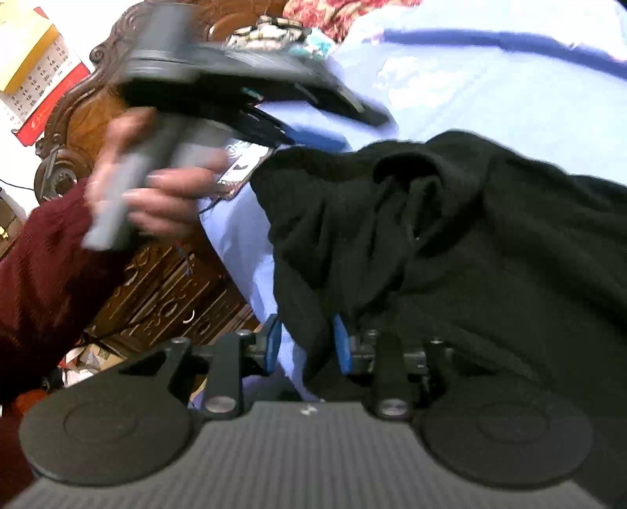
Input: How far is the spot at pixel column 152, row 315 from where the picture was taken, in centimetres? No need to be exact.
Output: 77 centimetres
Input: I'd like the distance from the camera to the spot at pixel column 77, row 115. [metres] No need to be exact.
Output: 0.63 metres
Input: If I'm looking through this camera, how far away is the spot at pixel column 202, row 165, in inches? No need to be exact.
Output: 7 inches
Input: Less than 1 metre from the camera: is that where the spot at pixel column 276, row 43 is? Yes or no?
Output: yes
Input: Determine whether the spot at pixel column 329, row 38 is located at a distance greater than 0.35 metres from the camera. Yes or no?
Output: yes
